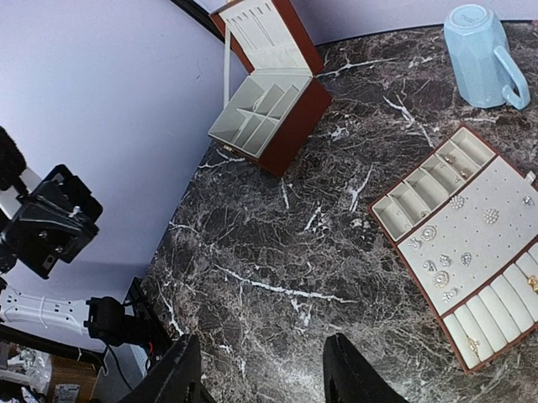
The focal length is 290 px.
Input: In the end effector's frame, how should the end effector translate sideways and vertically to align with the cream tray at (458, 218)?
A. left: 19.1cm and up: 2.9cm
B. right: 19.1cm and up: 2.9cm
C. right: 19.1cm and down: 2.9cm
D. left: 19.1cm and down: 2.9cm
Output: C.
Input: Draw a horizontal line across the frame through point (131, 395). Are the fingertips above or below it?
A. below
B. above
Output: B.
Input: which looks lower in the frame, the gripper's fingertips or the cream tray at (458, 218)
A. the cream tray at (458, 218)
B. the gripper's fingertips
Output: B.
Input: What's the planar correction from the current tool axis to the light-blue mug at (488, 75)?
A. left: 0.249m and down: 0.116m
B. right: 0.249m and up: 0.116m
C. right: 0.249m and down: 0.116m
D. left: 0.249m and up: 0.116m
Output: B.
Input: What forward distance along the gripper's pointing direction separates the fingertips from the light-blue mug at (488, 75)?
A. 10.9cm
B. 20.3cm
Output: B.
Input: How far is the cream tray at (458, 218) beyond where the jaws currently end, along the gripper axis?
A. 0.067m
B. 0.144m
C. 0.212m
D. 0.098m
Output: B.
